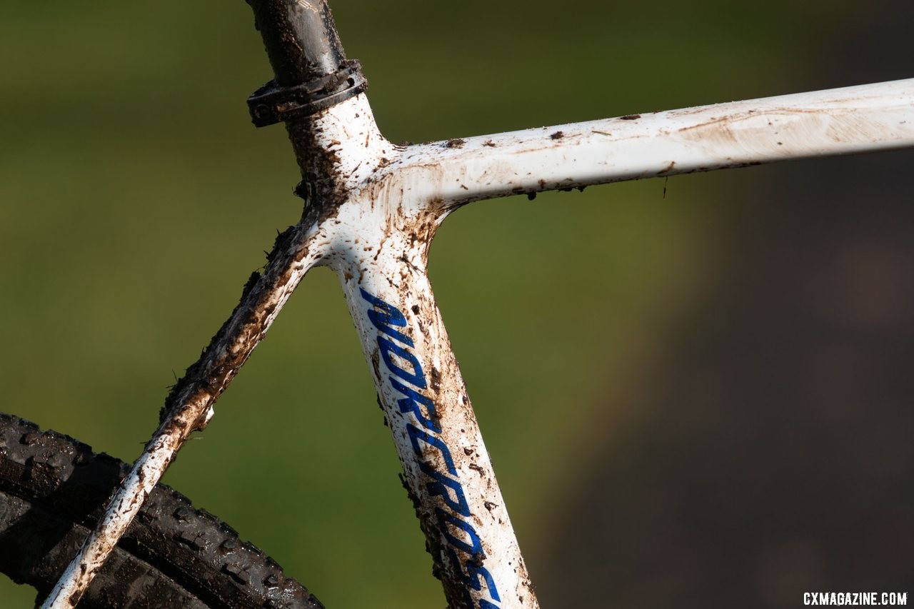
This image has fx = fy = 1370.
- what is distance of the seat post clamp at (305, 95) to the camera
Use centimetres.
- Roughly 49.5 centimetres.
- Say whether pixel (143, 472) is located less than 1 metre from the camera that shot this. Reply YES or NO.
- YES
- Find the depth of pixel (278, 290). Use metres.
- Around 0.503 metres.
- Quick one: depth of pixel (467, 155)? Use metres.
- Maybe 0.495 metres.
